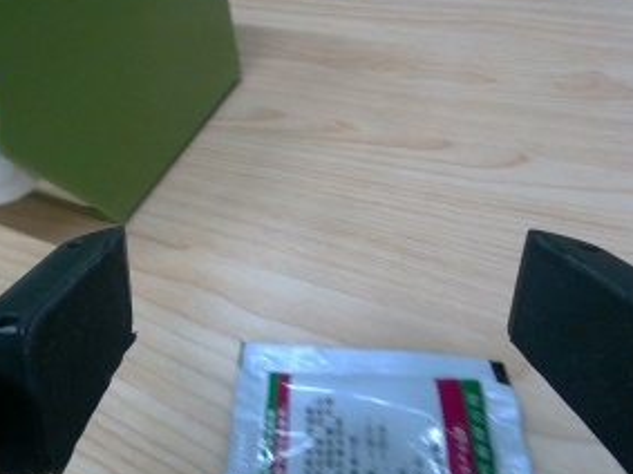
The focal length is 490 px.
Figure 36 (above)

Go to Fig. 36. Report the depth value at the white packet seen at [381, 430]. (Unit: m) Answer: 0.138
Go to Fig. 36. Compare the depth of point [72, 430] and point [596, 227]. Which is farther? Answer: point [596, 227]
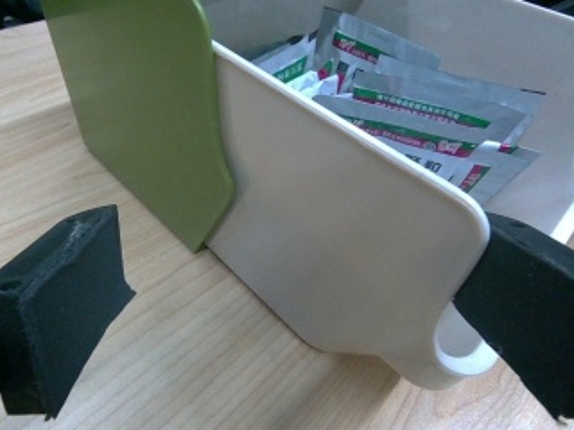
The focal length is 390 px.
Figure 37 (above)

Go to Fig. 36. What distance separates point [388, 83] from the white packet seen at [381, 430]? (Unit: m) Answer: 0.187
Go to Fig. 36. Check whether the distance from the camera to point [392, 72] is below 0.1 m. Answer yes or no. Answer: no
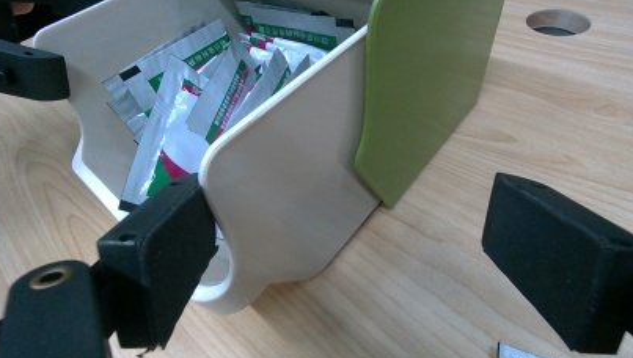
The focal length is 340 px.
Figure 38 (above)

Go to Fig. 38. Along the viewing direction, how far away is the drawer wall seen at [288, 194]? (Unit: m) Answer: 0.108
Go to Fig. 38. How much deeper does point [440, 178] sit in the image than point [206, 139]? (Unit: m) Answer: 0.049
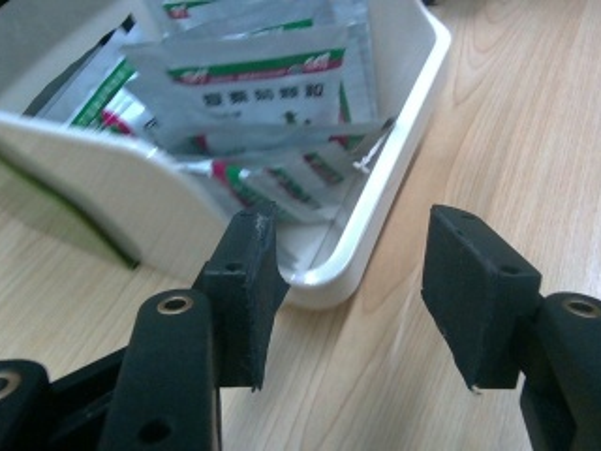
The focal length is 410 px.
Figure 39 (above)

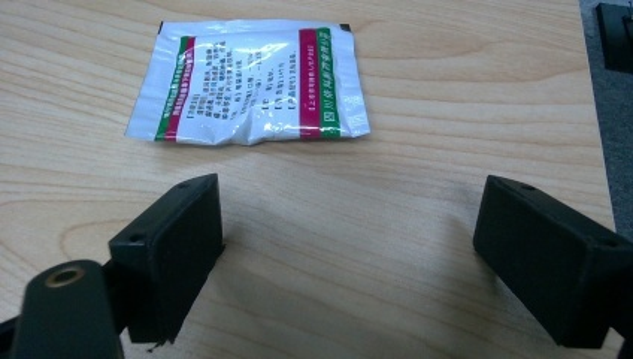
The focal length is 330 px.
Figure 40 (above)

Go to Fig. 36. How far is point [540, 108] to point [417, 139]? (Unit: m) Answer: 0.063
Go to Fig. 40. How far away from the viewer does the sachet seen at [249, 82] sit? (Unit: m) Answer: 0.123
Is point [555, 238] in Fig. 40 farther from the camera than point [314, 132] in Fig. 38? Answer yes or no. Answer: no
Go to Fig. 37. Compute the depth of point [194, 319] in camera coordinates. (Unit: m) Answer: 0.176
